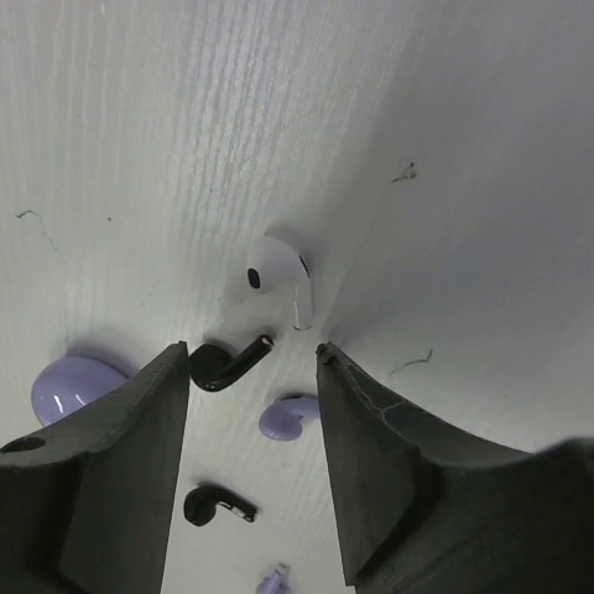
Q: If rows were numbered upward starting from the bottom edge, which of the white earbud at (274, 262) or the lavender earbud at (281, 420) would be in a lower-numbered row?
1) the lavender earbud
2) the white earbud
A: 1) the lavender earbud
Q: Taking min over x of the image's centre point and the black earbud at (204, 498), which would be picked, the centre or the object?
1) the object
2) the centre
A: 1) the object
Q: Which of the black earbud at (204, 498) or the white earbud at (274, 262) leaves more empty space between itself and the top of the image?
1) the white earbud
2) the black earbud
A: 2) the black earbud
